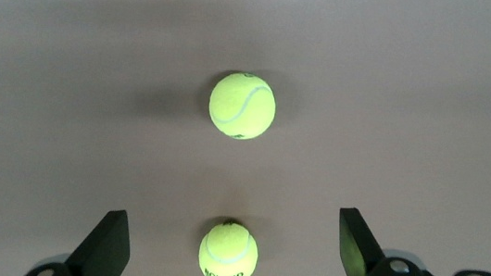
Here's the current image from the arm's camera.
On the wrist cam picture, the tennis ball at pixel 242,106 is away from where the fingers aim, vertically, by 1.6 cm up.
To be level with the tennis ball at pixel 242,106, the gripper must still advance 19.3 cm.
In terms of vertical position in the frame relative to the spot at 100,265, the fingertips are further up.
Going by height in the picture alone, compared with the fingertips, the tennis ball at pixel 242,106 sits higher.
